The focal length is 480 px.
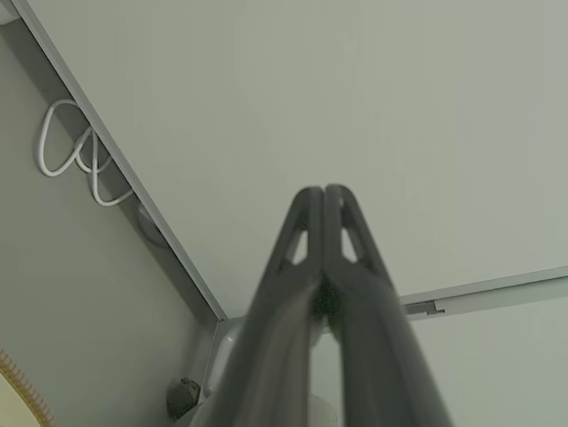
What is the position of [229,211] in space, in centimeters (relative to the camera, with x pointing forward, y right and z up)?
(87.5, -9.5, 0.6)

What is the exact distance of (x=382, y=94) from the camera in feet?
2.282

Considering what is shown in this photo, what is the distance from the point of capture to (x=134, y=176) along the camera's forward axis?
854mm

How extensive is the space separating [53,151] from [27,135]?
5.0 cm

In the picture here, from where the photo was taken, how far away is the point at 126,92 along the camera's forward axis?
75.4 centimetres

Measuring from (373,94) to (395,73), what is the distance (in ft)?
0.148

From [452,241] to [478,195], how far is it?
109 mm

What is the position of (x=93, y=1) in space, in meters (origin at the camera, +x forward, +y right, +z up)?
(0.673, -0.267, 0.298)

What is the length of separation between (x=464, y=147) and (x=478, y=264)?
0.259 metres

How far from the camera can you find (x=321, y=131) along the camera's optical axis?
749 mm

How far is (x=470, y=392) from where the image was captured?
3.644 feet

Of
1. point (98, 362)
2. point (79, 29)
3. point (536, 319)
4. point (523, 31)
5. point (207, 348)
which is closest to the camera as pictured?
point (523, 31)

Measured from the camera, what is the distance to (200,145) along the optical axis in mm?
797

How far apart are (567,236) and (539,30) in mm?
388

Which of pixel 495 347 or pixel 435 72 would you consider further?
pixel 495 347

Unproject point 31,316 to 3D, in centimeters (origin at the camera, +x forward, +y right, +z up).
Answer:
(71.1, -34.6, -14.1)

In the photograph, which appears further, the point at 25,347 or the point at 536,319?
the point at 536,319

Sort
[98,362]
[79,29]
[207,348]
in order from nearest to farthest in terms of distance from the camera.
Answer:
[79,29], [98,362], [207,348]

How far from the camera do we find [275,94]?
2.366 feet

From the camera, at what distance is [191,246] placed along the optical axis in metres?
0.941

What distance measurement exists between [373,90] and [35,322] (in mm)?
583

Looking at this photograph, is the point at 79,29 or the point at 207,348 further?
the point at 207,348

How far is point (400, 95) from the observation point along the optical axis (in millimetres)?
692
